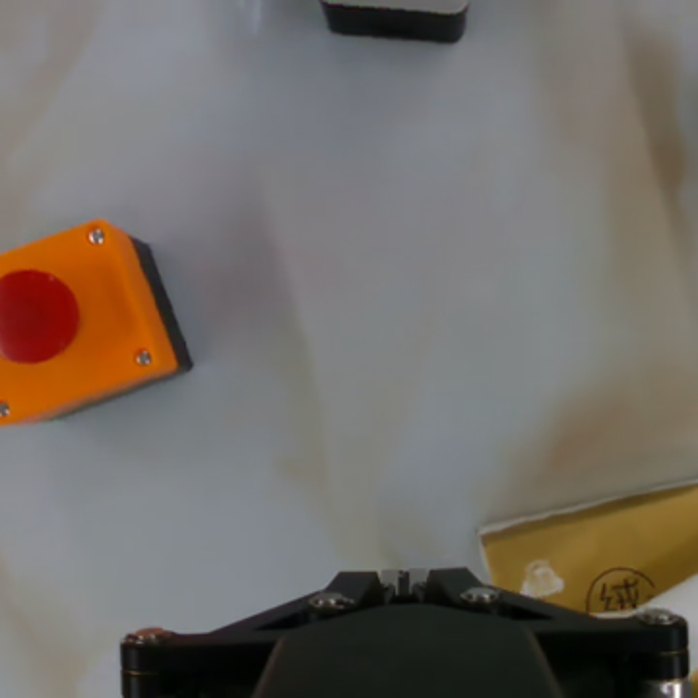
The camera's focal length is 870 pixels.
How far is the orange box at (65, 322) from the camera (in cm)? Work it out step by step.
True size ≈ 7.5 cm
Edges: (36, 241), (93, 402)
Size in pixels = √((93 − 36)² + (402 − 241)²) = 171 px
Distance = focal length × true size ÷ size in pixels = 870 × 7.5 ÷ 171 = 38.2 cm
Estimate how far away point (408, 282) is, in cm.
45.2
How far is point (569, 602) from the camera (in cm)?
39.6
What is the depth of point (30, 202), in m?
0.451
